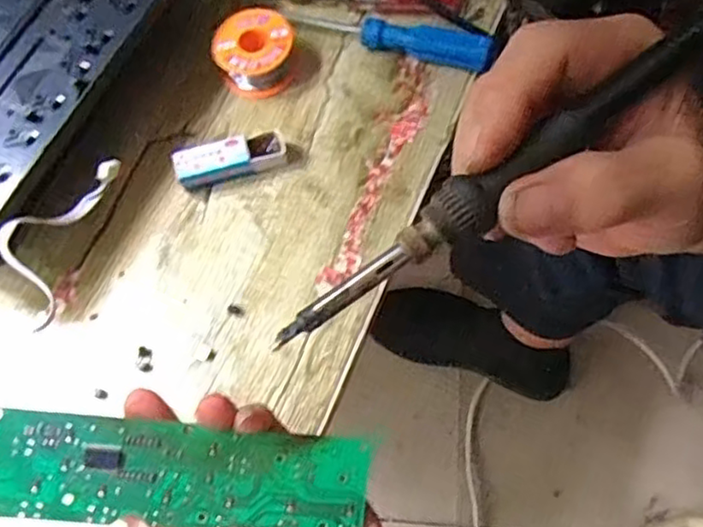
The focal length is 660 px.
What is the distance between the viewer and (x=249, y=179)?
0.443m

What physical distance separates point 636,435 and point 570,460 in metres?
0.089

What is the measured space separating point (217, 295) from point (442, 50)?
8.86 inches

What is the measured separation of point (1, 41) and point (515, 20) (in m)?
0.356

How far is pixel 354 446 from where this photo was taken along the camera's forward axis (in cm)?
31.5

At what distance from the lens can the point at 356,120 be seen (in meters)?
0.457

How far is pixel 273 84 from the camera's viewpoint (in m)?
0.475

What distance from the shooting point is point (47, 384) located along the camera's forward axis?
0.408 metres

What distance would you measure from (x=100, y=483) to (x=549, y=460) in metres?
0.651

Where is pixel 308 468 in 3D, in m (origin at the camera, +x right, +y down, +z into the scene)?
(-0.020, 0.096, 0.310)

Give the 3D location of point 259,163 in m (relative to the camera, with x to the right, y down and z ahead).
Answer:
(-0.060, -0.065, 0.435)

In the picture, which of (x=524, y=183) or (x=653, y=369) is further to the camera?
(x=653, y=369)

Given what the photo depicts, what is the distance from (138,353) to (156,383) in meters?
0.022

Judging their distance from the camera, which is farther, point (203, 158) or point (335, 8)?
point (335, 8)

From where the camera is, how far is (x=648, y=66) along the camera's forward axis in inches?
8.84

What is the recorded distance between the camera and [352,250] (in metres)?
0.422

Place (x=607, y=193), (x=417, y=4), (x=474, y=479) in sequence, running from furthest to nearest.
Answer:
(x=474, y=479), (x=417, y=4), (x=607, y=193)

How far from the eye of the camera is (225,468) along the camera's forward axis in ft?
1.001

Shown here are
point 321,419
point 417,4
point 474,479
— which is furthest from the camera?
point 474,479

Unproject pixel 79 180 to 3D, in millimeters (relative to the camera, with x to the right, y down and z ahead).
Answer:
(-177, -54, 432)

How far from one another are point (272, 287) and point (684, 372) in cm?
62.3

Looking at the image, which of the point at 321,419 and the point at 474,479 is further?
the point at 474,479

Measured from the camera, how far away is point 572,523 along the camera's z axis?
2.602 feet
